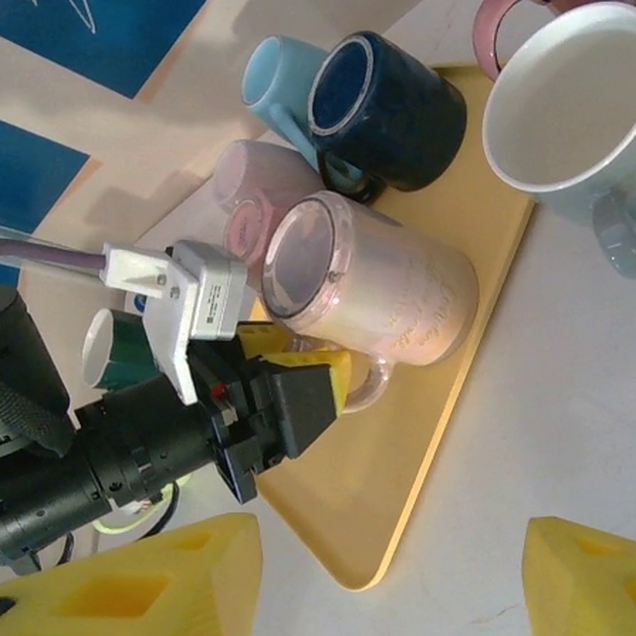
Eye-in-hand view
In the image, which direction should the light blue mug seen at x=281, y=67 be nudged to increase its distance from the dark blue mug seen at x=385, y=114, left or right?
left
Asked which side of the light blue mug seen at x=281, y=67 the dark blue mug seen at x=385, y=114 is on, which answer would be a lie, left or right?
left
